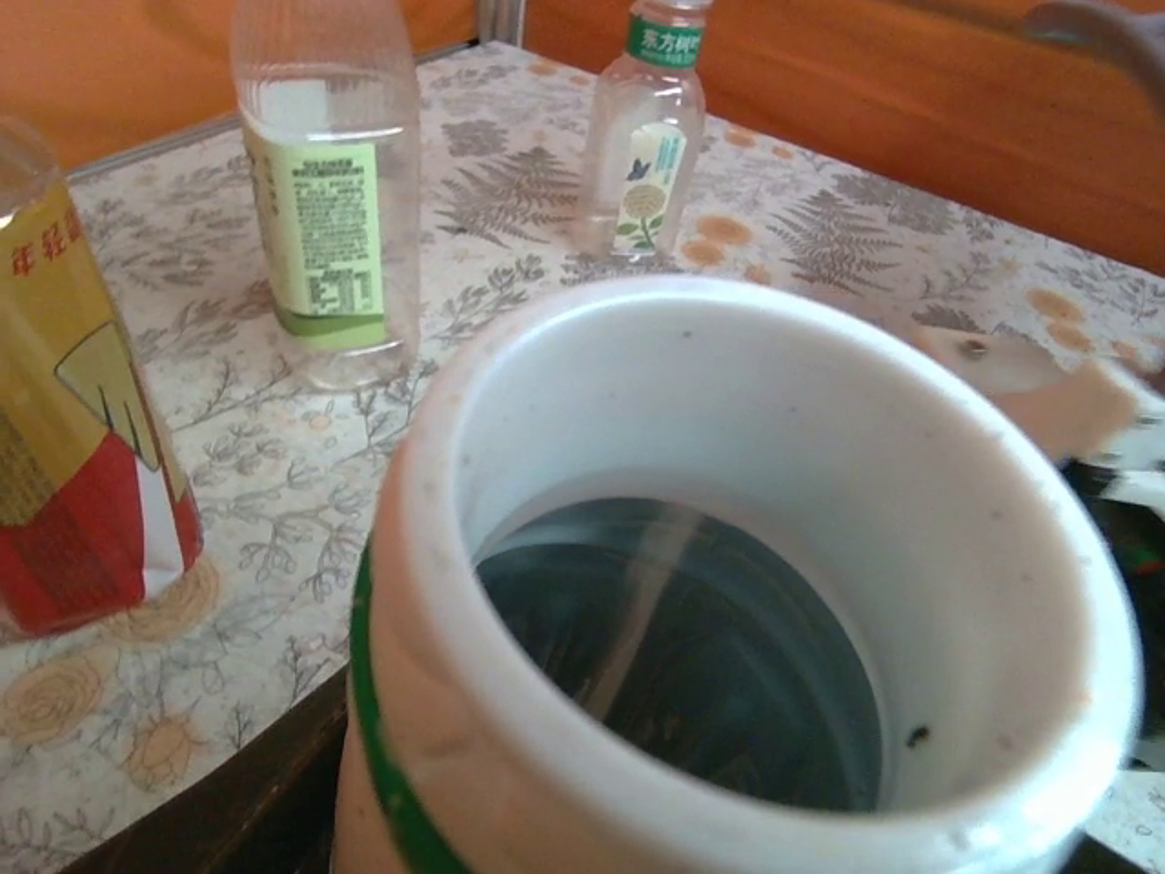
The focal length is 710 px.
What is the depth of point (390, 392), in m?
0.330
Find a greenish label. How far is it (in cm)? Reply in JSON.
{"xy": [658, 44], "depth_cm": 36.0}
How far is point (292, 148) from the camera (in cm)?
24.0
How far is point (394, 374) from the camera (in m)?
0.332
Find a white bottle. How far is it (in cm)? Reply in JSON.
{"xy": [324, 71], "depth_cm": 23.3}
